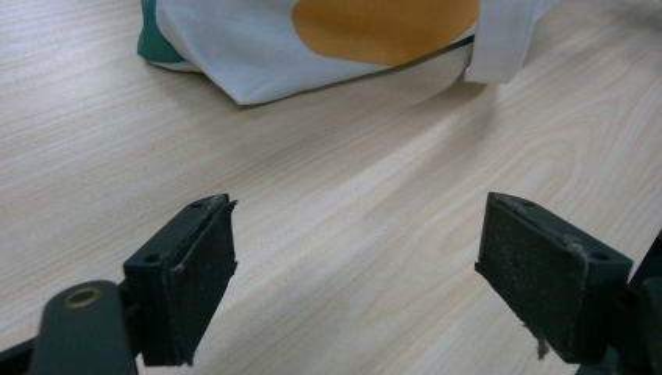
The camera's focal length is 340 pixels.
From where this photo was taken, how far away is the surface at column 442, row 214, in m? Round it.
0.16 m
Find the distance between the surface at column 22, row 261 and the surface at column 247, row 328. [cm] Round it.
8 cm
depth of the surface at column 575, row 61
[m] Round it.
0.27 m
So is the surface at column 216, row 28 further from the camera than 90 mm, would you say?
yep
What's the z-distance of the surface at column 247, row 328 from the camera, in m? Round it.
0.12 m
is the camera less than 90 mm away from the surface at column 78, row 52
nope
